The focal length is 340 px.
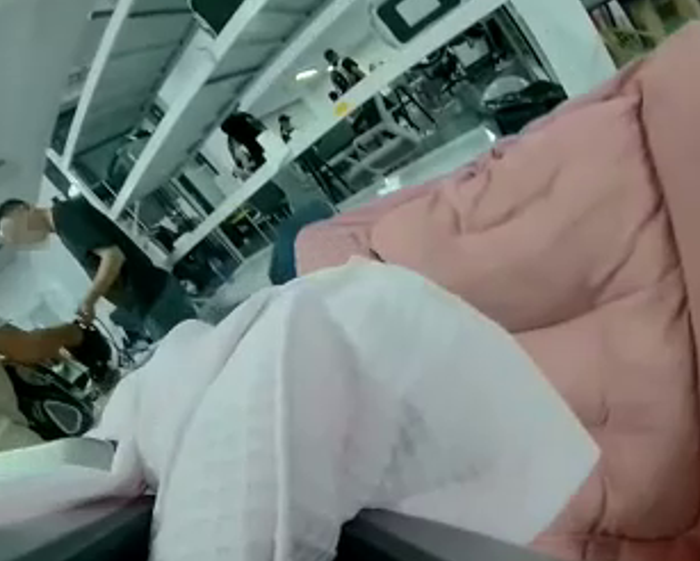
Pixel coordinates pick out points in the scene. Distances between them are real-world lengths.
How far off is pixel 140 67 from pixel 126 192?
0.648 m

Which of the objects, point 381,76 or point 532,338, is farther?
point 381,76

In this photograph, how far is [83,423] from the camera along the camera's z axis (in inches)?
31.83

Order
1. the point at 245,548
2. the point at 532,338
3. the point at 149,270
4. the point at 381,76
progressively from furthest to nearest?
the point at 149,270
the point at 381,76
the point at 532,338
the point at 245,548

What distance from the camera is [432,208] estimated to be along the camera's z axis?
1.565ft

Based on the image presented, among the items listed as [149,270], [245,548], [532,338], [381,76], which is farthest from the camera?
[149,270]

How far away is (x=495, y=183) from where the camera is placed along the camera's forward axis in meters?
0.432

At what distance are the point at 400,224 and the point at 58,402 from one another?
1090 millimetres

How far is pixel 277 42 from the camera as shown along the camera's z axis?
1.425 metres

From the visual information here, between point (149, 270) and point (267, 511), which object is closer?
point (267, 511)

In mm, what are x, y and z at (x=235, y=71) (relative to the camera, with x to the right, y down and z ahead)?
(-420, -894, 1322)

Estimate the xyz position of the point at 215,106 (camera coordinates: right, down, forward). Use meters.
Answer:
(-0.600, -0.875, 1.543)

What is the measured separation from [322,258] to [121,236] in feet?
4.191

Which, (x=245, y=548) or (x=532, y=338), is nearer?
(x=245, y=548)

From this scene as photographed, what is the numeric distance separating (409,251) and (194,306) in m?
1.364

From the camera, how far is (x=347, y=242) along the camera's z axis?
0.542 meters

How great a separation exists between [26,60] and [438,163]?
9.186ft

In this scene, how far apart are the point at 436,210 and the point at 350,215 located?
0.150 metres

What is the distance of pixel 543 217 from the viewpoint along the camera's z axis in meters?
0.398

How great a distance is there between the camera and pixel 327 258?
541 mm

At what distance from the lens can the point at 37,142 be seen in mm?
2191

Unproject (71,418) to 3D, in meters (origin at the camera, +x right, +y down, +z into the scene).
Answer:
(-0.849, 0.421, 0.780)

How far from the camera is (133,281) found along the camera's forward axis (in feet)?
4.359
